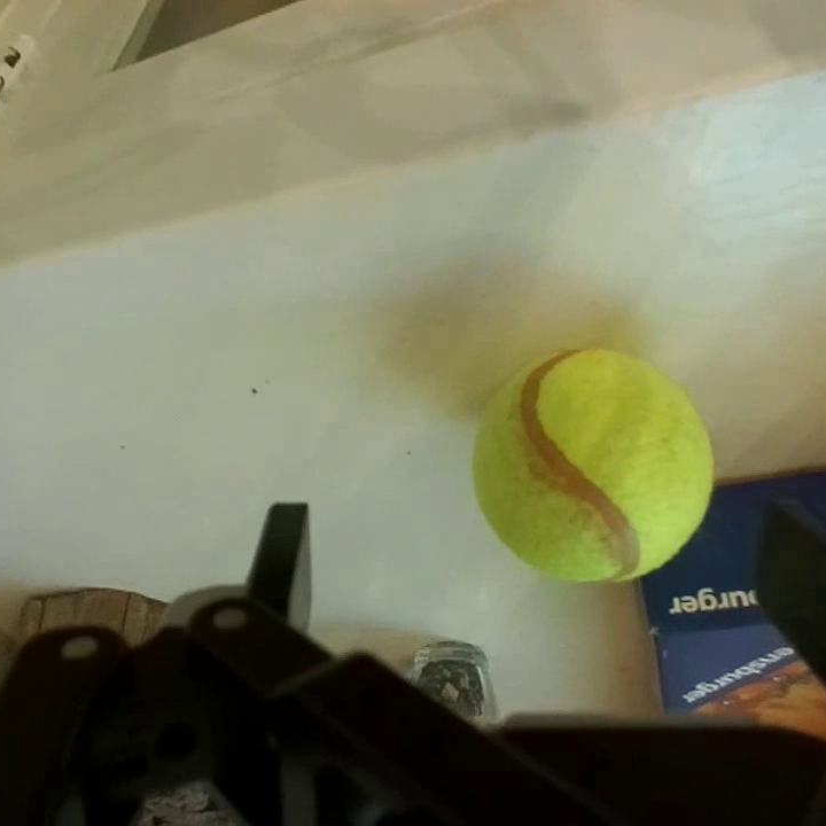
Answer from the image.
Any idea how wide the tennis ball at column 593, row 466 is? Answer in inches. 2.4 inches
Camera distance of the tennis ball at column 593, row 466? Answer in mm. 199 millimeters
